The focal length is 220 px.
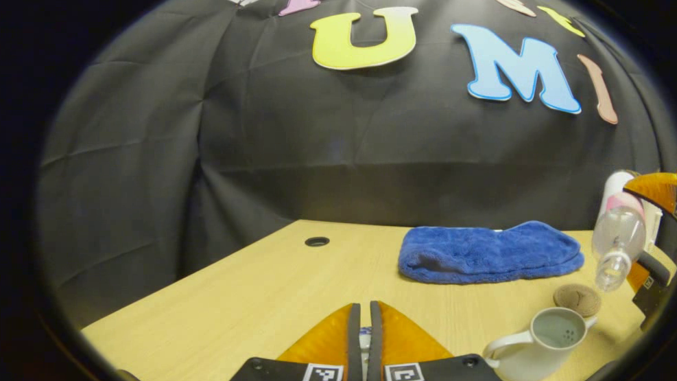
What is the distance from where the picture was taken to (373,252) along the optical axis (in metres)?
0.443

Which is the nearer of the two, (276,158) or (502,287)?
(502,287)

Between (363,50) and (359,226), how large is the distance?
1.973 feet

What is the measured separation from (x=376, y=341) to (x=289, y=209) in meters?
0.662

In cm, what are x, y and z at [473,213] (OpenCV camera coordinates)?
(36.0, 6.5, 50.5)

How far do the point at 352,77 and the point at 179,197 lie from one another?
2.233ft

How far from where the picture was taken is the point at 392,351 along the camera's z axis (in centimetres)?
7.1

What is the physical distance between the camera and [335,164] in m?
0.615

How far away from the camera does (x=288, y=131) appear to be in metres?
0.634

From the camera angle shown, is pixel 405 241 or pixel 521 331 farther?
pixel 405 241

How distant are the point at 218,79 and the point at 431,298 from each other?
952mm

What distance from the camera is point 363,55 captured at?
1.728 feet

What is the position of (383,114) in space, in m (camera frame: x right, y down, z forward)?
(0.114, -0.234, 0.550)

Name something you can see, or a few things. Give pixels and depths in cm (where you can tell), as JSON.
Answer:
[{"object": "folded blue towel", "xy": [486, 252], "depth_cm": 30.4}, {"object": "white teapot", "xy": [534, 346]}, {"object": "round cork coaster", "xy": [577, 297]}, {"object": "pale wood-grain counter", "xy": [253, 292], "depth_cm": 28.9}]

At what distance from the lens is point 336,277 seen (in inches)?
13.55

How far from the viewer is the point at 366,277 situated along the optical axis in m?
0.340

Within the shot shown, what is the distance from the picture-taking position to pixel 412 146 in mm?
535

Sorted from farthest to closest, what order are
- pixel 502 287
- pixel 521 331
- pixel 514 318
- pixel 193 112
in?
pixel 193 112
pixel 502 287
pixel 514 318
pixel 521 331
